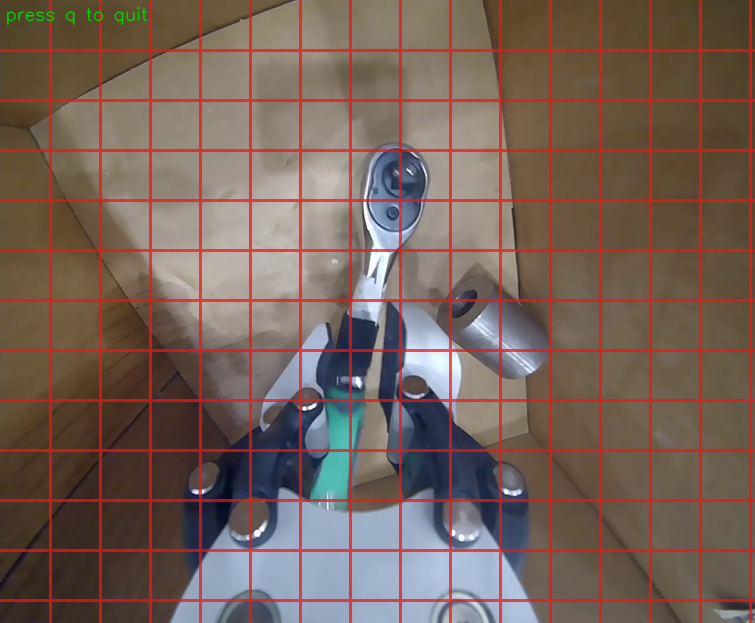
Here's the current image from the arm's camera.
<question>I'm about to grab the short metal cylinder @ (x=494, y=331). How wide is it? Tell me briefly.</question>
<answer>In reality, the short metal cylinder @ (x=494, y=331) is 41 mm wide.</answer>
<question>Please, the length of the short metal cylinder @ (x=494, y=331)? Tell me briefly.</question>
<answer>End to end, the short metal cylinder @ (x=494, y=331) spans about 65 mm.</answer>
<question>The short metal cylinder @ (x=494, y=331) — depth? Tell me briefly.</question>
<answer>From the lens, the short metal cylinder @ (x=494, y=331) is about 149 mm away.</answer>
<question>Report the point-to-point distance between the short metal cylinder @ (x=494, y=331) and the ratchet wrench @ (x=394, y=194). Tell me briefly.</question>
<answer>distance from the short metal cylinder @ (x=494, y=331) to the ratchet wrench @ (x=394, y=194) is roughly 87 mm</answer>
